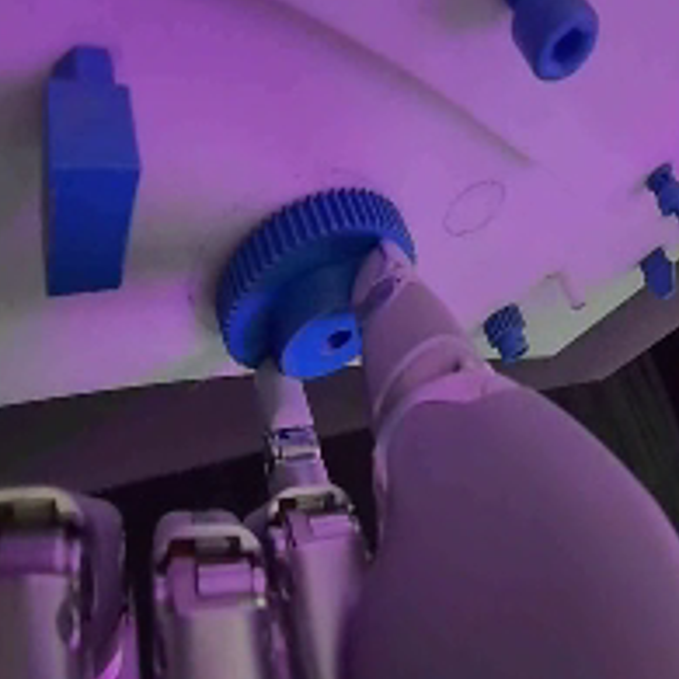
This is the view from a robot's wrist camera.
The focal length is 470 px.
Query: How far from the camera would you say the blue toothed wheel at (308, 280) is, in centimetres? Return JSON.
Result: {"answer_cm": 12.5}
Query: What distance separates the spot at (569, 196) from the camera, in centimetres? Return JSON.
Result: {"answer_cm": 16.5}
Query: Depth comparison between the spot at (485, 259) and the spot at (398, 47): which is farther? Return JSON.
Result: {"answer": "spot at (485, 259)"}
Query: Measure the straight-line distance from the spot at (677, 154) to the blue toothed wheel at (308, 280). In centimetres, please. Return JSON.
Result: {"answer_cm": 16.3}
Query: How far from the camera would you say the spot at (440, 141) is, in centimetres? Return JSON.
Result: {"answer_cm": 11.8}
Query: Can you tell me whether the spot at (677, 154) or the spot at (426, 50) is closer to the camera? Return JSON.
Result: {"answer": "spot at (426, 50)"}
